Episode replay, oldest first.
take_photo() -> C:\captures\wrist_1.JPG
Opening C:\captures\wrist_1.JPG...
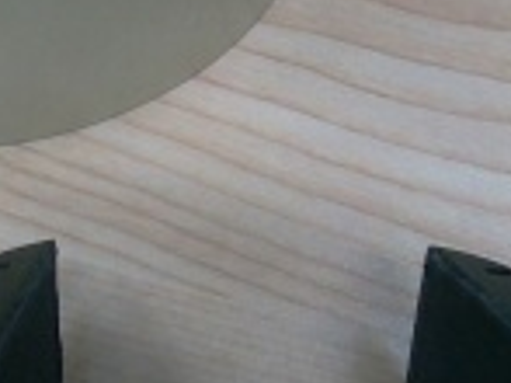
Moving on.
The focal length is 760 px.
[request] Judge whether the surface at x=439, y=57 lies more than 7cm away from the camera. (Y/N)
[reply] Y
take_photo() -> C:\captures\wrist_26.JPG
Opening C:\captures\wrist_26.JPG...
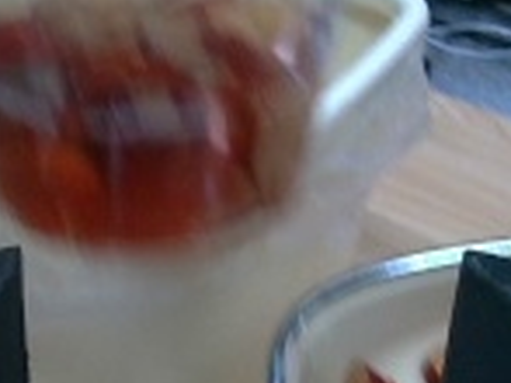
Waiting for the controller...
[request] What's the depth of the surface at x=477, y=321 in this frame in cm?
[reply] Approximately 9.6cm
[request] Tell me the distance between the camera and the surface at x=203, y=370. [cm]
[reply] Approximately 22.7cm
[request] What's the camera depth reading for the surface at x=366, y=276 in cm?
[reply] Approximately 18.5cm
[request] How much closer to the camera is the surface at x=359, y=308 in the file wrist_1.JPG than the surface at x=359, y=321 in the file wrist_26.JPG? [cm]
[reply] 6.9cm
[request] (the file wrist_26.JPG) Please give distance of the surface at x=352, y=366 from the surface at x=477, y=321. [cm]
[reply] Approximately 9.0cm
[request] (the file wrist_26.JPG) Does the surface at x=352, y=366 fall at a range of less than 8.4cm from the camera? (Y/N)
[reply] N
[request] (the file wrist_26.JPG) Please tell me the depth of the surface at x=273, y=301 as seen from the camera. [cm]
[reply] Approximately 24.8cm
